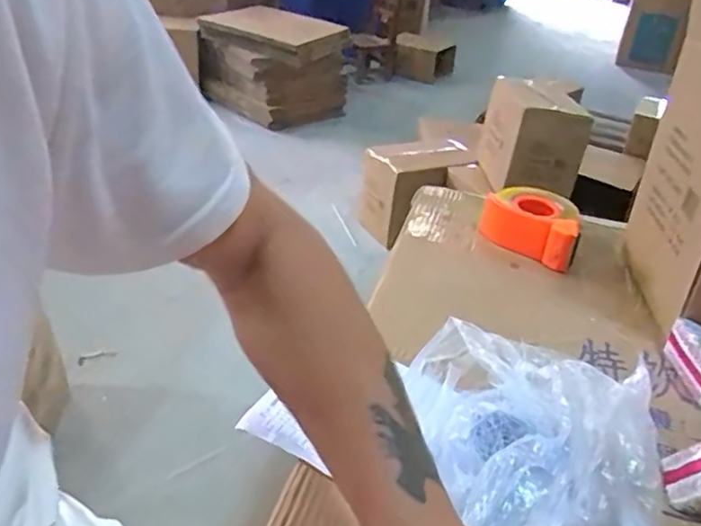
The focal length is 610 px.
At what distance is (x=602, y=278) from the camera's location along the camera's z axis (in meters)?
0.776

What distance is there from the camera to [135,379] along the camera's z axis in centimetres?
161.0

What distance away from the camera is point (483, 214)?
862 millimetres

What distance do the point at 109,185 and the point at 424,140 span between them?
215.0cm

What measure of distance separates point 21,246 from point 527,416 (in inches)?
15.75

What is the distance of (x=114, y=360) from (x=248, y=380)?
36.4cm

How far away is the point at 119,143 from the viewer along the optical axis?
28.1 cm

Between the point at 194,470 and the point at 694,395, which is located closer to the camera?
the point at 694,395

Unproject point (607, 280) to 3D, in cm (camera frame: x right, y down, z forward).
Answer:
(33.7, 2.3, 77.0)

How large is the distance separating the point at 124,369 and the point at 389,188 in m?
0.974

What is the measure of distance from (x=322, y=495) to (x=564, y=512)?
0.188 metres

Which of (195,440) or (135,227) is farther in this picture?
(195,440)

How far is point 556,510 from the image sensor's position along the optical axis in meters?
0.429

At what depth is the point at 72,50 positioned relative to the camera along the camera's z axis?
23.2 centimetres

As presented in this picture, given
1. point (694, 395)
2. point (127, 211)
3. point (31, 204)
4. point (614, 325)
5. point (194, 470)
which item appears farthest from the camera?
point (194, 470)

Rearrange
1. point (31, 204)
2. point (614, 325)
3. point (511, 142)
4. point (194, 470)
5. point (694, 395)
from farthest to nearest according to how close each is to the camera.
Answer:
1. point (511, 142)
2. point (194, 470)
3. point (614, 325)
4. point (694, 395)
5. point (31, 204)

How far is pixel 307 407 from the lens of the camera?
0.386m

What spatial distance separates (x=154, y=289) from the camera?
1671mm

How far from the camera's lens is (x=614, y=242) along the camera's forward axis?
89.1 cm

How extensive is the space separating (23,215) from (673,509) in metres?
0.519

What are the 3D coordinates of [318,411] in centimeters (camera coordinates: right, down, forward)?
(-1.8, 8.9, 37.9)

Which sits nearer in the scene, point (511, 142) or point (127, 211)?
point (127, 211)

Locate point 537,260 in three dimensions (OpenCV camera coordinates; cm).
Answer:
(25.5, -0.4, 80.6)
